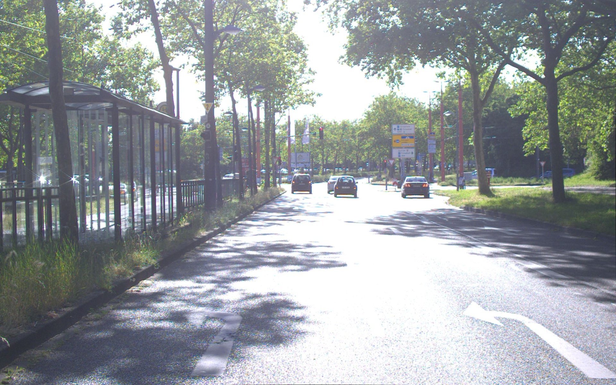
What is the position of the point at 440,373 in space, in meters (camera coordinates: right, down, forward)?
(1.02, 1.40, 8.35)

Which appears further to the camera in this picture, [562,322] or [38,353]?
[562,322]

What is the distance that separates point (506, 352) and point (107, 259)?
6.53 m

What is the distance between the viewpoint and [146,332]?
34.0 feet

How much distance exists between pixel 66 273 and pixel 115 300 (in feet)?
5.57

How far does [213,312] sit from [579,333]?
3873mm

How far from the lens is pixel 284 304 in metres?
12.7

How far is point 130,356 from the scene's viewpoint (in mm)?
9064

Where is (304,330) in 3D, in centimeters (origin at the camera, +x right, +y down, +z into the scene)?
(-2, 135, 1056)

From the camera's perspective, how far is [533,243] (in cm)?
2421

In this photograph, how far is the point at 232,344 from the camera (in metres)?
9.72

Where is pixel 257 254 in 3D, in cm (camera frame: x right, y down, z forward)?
(-89, 120, 2003)

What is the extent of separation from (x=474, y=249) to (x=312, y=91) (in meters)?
56.1

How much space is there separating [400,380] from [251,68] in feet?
149

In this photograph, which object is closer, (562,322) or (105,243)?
(562,322)

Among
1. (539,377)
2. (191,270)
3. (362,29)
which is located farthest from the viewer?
(362,29)

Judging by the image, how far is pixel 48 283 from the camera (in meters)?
10.7

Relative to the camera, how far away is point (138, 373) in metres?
8.28

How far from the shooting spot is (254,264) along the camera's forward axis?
59.8ft

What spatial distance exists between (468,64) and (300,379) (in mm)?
45760

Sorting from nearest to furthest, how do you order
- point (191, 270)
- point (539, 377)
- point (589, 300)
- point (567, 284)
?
point (539, 377), point (589, 300), point (567, 284), point (191, 270)

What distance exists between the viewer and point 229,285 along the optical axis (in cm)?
1468

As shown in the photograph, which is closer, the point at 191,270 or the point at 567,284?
the point at 567,284
